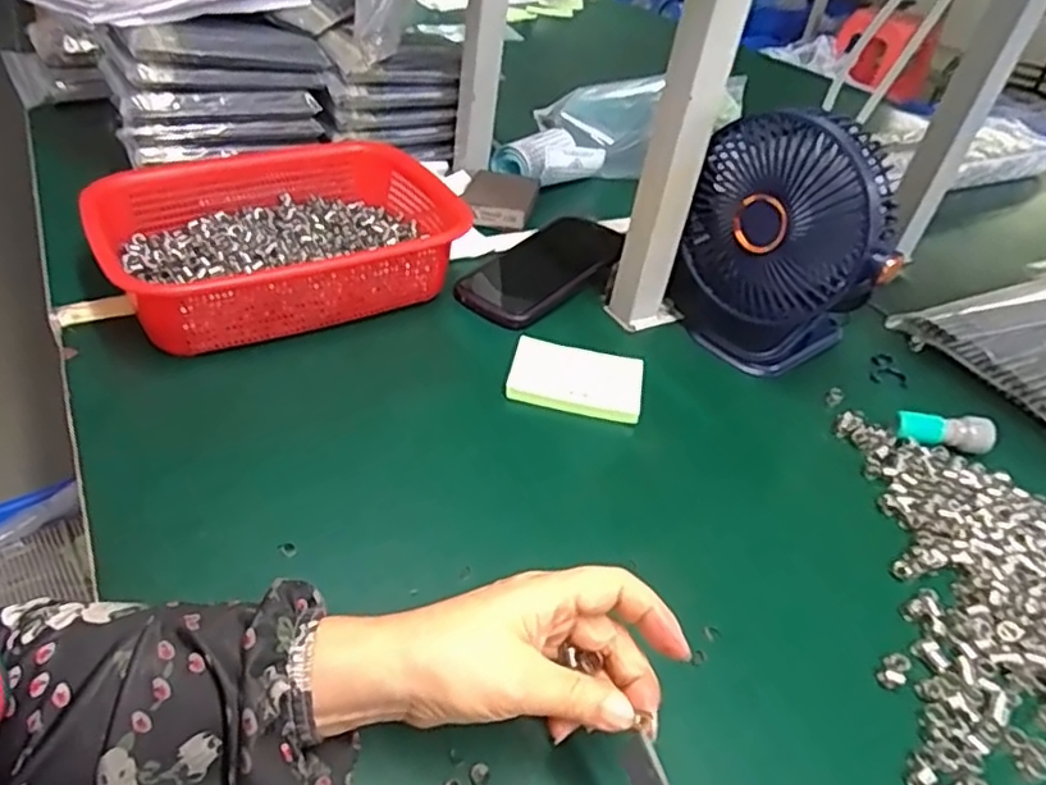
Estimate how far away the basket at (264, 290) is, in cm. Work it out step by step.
Endpoints: (96, 265), (471, 213)
Actual size ≈ 32.0 cm
Size in the image = √((471 − 96)² + (265 − 213)²) = 379 px
Focal length ≈ 740 px
Distance from the camera = focal length × actual size / size in the image = 740 × 32.0 / 379 = 62.5 cm
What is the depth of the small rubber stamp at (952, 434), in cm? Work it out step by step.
Endpoints: (896, 430), (997, 438)
Actual size ≈ 7.1 cm
Size in the image = √((997 − 896)² + (438 − 430)²) = 101 px
Distance from the camera = focal length × actual size / size in the image = 740 × 7.1 / 101 = 52.0 cm
